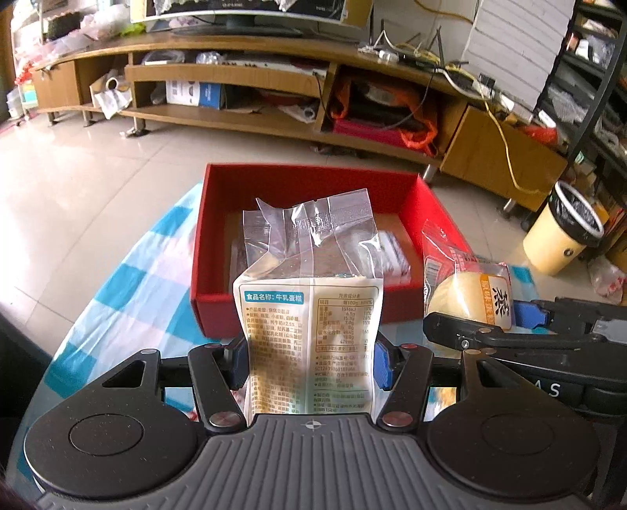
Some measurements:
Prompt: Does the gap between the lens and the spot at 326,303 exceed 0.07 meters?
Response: Yes

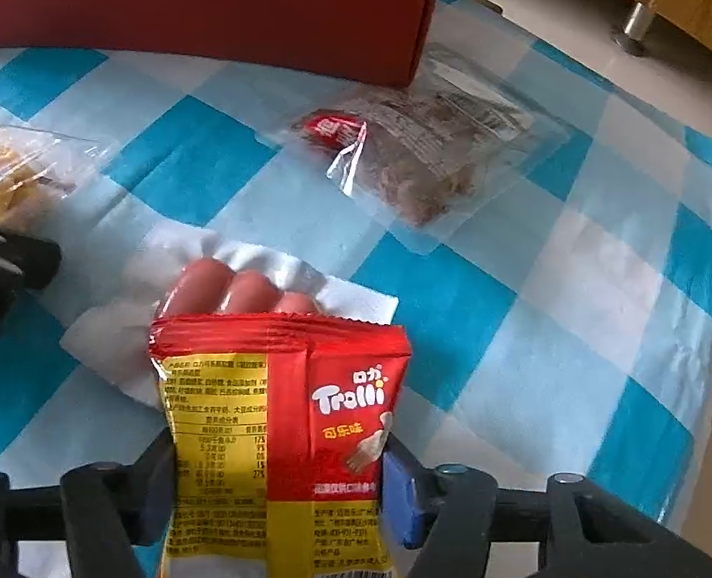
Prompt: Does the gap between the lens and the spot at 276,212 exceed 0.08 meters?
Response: Yes

